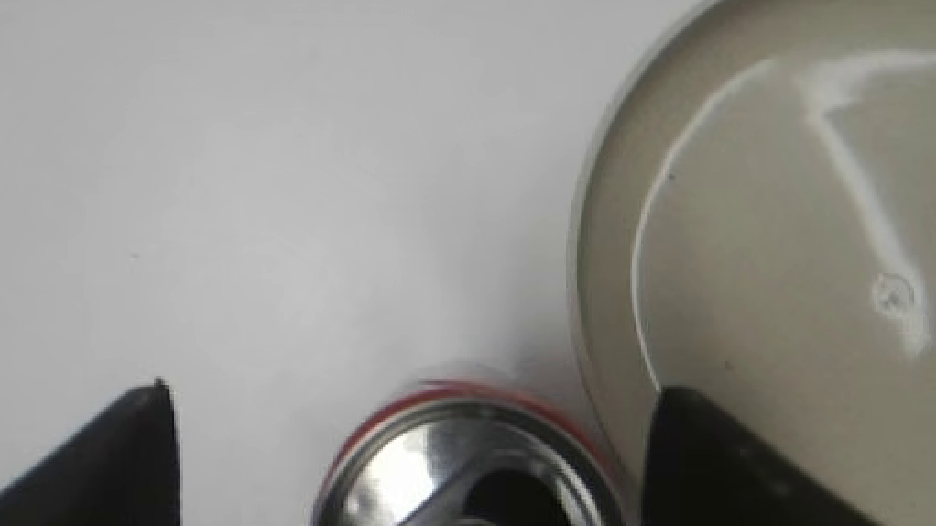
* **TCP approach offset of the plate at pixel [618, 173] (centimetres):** 13.8
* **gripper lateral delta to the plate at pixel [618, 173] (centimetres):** right 5.9
